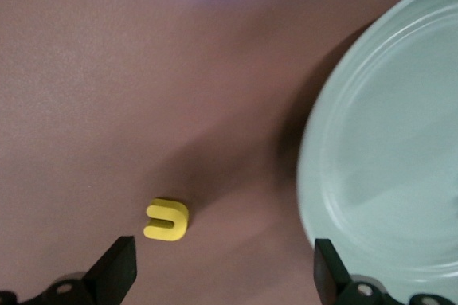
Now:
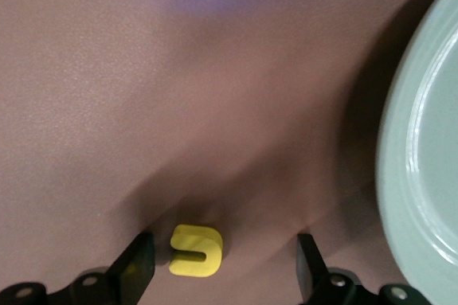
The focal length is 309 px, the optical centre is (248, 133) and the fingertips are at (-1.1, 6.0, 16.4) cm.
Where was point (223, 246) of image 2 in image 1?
[188, 217]
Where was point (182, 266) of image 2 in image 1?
[153, 231]
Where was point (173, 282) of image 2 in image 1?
[145, 243]
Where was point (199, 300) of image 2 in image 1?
[166, 260]
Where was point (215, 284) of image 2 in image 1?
[180, 247]
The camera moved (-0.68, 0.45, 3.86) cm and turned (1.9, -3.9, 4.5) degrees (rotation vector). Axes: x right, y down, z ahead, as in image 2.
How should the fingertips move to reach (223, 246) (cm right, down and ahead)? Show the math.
Same point in image 1: (188, 217)
Lens distortion: small
Corrected for the turn = (188, 217) rotated by (-1.9, 3.9, -4.5) degrees = (216, 231)
Shift in y = 231 - 246 = -15 px
Pixels from centre = 231 - 133 = 98 px
Depth = (focal length * move down - pixels from centre * move ahead) / shift = (309 * 0.45 - 98 * 3.86) / (-15) = (139.05 - 378.28) / (-15) = -239.23 / (-15) = 15.9 cm
Right of the camera = (x - centre x) * depth / focal length = (223 - 248) * 15.9 / 309 = -1.3 cm
Down from the camera = (y - centre y) * depth / focal length = (246 - 133) * 15.9 / 309 = 5.8 cm
From the fingertips = (right, down, depth) - fingertips = (-1.3, 5.8, 15.9) - (-1.1, 6.0, 16.4) = (-0.2, -0.2, -0.5) cm
Is that point where the fingertips would close? yes
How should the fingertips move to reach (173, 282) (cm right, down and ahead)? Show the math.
Same point in image 1: (145, 243)
Lens distortion: small
Corrected for the turn = (145, 243) rotated by (-1.9, 3.9, -4.5) degrees = (176, 259)
Shift in y = 259 - 282 = -23 px
Pixels from centre = 259 - 133 = 126 px
Depth = (focal length * move down - pixels from centre * move ahead) / shift = (309 * 0.45 - 126 * 3.86) / (-23) = (139.05 - 486.36) / (-23) = -347.31 / (-23) = 15.1 cm
Right of the camera = (x - centre x) * depth / focal length = (173 - 248) * 15.1 / 309 = -3.7 cm
Down from the camera = (y - centre y) * depth / focal length = (282 - 133) * 15.1 / 309 = 7.3 cm
From the fingertips = (right, down, depth) - fingertips = (-3.7, 7.3, 15.1) - (-1.1, 6.0, 16.4) = (-2.6, 1.3, -1.3) cm
Is that point where the fingertips would close? maybe
